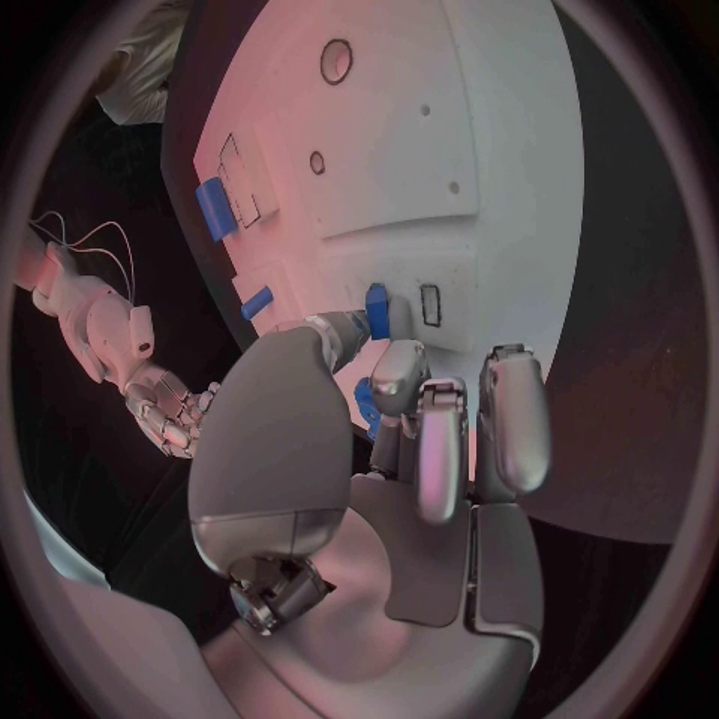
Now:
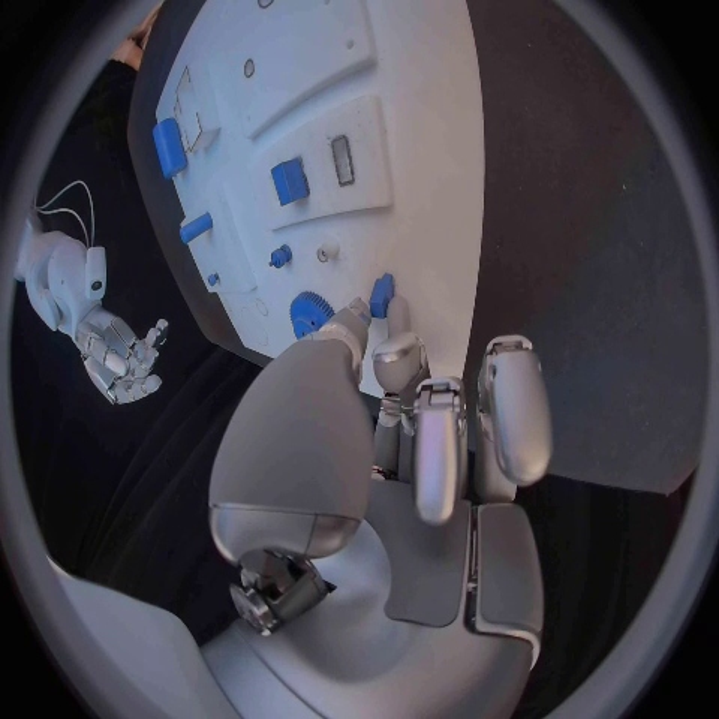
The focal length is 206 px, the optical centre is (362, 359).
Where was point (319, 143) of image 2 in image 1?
[407, 280]
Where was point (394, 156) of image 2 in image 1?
[481, 311]
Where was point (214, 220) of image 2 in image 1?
[275, 295]
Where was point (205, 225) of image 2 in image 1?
[266, 299]
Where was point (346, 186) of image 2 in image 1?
[431, 327]
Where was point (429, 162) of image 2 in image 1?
[511, 325]
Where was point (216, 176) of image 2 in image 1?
[275, 253]
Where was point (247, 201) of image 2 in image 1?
[314, 290]
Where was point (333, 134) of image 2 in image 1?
[423, 279]
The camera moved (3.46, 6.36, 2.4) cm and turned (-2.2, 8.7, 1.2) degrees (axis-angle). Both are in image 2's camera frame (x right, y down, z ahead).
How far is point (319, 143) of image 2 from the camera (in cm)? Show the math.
Match in image 1: (407, 280)
Lens distortion: too large to triangulate
Depth by eye: about 9.8 cm
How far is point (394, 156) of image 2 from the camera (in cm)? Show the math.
Match in image 1: (481, 311)
Lens distortion: too large to triangulate
Depth by eye: about 9.4 cm
